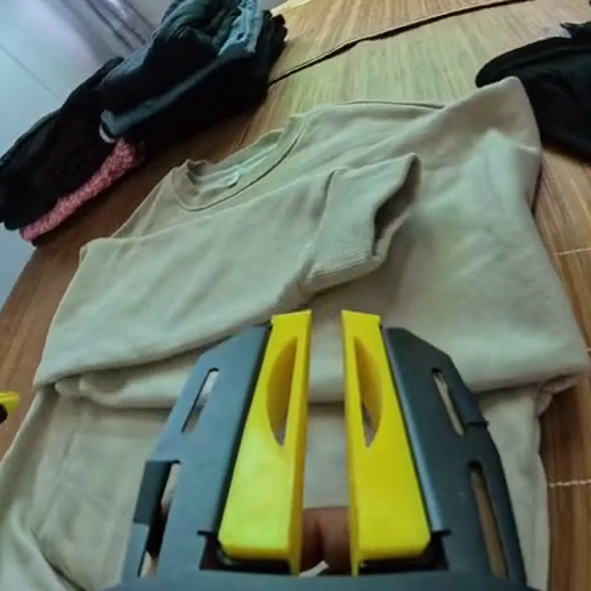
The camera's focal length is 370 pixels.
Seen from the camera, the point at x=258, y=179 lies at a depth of 35.8cm.
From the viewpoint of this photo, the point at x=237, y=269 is 28.2cm away.
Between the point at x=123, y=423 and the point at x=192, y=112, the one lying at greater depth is the point at x=192, y=112.
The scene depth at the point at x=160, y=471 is 7.1cm.
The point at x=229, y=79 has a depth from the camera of 47.9cm.
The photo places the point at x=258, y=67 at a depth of 49.0cm.
